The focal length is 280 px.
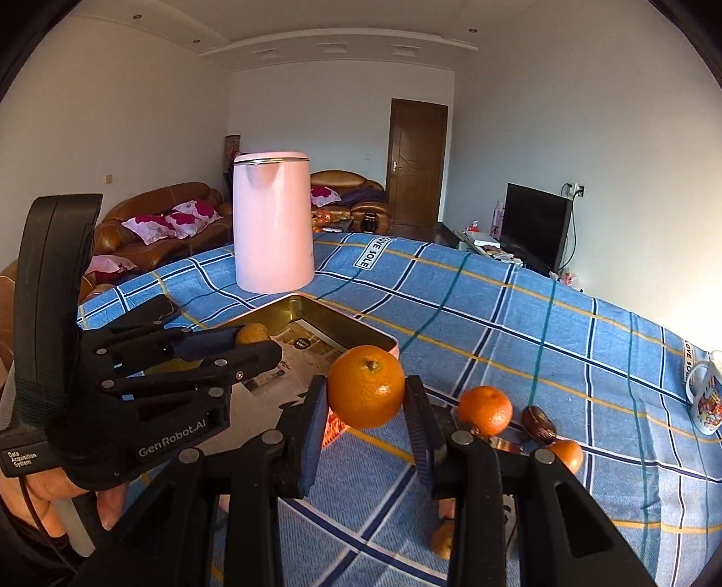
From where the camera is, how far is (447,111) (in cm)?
355.7

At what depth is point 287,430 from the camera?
0.249 ft

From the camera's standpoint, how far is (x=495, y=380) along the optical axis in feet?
0.86

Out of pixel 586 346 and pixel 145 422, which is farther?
pixel 586 346

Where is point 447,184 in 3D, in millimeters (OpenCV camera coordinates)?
(1340, -1715, 4043)

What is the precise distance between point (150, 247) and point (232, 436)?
2030mm

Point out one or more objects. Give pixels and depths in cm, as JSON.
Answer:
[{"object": "dark date", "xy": [538, 424], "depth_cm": 17.9}]

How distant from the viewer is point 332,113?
3.57 metres

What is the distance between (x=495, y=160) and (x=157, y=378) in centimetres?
302.8

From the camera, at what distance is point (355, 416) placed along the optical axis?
10.2 centimetres

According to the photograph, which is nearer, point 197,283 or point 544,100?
point 197,283

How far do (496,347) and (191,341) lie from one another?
0.32 m

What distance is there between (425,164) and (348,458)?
447.0cm

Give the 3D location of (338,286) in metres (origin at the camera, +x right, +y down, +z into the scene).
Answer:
(-0.035, -0.012, 0.448)

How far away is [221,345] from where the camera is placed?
0.542 ft

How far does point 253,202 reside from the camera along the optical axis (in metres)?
0.37

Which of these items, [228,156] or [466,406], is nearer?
[466,406]

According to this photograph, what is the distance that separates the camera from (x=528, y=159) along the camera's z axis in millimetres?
1763
